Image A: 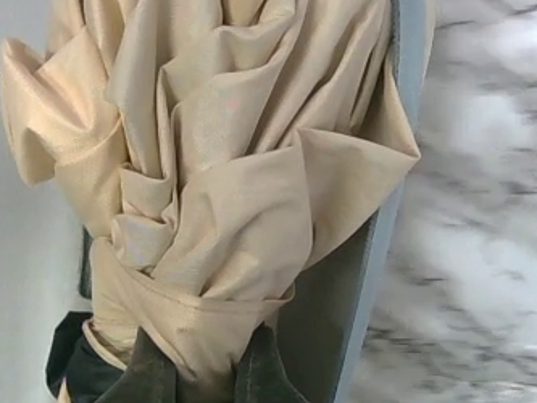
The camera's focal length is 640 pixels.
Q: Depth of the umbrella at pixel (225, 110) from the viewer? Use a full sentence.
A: From where the picture was taken, the umbrella at pixel (225, 110) is about 106 mm away.
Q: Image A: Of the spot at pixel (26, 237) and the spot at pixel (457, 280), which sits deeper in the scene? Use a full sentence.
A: In terms of distance to the camera, between the spot at pixel (26, 237) and the spot at pixel (457, 280) the larger belongs to the spot at pixel (26, 237).
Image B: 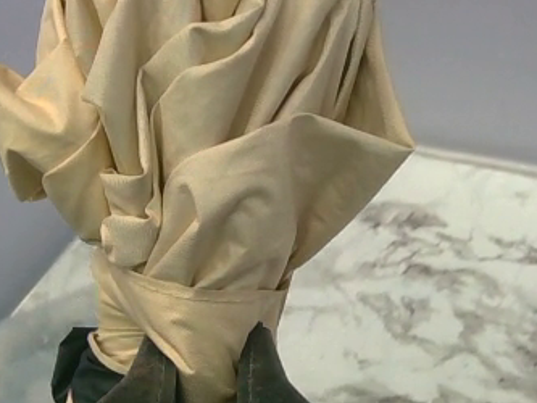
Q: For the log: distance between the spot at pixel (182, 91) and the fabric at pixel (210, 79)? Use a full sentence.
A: The estimated distance from the fabric at pixel (210, 79) to the spot at pixel (182, 91) is 5 mm.
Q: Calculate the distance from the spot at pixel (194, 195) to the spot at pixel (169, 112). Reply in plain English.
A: Straight-line distance, the spot at pixel (194, 195) to the spot at pixel (169, 112): 15 mm.
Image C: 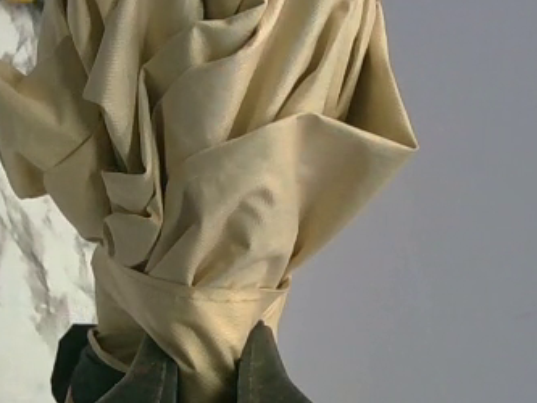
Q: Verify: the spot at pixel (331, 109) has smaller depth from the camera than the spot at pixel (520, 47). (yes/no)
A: yes
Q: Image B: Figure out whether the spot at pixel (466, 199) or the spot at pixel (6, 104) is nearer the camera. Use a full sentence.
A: Of the spot at pixel (6, 104) and the spot at pixel (466, 199), the camera is closer to the spot at pixel (6, 104).
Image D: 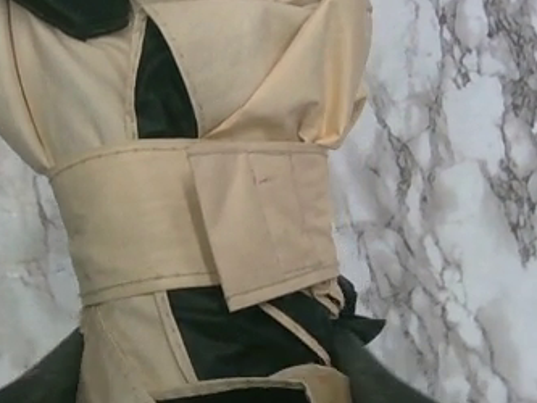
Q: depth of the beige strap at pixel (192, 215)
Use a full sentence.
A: The beige strap at pixel (192, 215) lies at roughly 116 mm from the camera.
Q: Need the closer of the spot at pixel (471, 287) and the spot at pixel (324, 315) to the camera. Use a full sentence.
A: The spot at pixel (471, 287) and the spot at pixel (324, 315) differ in depth, and the closer of them is the spot at pixel (324, 315).
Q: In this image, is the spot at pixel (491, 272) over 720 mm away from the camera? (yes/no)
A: no
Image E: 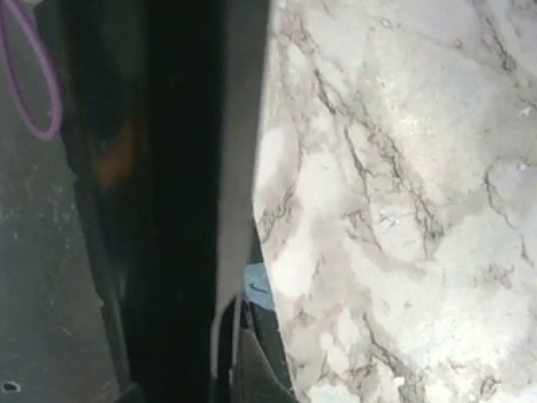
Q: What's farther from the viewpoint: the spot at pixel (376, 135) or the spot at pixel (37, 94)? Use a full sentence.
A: Comparing the spot at pixel (37, 94) and the spot at pixel (376, 135), the more distant object is the spot at pixel (37, 94).
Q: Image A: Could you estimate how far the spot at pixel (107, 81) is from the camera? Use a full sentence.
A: The distance from the camera to the spot at pixel (107, 81) is 112 mm.
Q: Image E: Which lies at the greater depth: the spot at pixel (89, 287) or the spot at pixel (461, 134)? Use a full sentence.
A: From the camera's viewpoint, the farther of the spot at pixel (89, 287) and the spot at pixel (461, 134) is the spot at pixel (89, 287).
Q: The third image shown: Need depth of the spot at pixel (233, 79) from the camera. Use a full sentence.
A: The camera is separated from the spot at pixel (233, 79) by 103 mm.
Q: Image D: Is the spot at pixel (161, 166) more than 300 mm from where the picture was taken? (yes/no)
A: no
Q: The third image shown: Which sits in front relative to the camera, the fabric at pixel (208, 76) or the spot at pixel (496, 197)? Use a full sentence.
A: Measured from the camera, the closer of the fabric at pixel (208, 76) and the spot at pixel (496, 197) is the fabric at pixel (208, 76).
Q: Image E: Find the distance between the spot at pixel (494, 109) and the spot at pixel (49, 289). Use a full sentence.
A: The distance from the spot at pixel (494, 109) to the spot at pixel (49, 289) is 371 mm.
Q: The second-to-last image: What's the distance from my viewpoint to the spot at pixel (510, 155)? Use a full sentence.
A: The spot at pixel (510, 155) has a depth from the camera of 420 mm.
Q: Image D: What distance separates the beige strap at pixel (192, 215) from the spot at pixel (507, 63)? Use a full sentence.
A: Taking depth into account, the beige strap at pixel (192, 215) and the spot at pixel (507, 63) are 369 mm apart.
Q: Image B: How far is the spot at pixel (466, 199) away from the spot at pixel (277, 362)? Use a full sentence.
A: The direct distance between the spot at pixel (466, 199) and the spot at pixel (277, 362) works out to 503 mm.
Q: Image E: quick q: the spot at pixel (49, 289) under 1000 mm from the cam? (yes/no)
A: yes
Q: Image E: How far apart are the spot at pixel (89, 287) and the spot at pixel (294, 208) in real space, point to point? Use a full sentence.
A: As the crow flies, the spot at pixel (89, 287) to the spot at pixel (294, 208) is 193 mm.
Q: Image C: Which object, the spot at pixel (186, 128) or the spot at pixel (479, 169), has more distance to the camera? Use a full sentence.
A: Comparing the spot at pixel (479, 169) and the spot at pixel (186, 128), the more distant object is the spot at pixel (479, 169).
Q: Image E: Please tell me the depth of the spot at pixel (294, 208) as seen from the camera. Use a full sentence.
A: In camera coordinates, the spot at pixel (294, 208) has a depth of 405 mm.
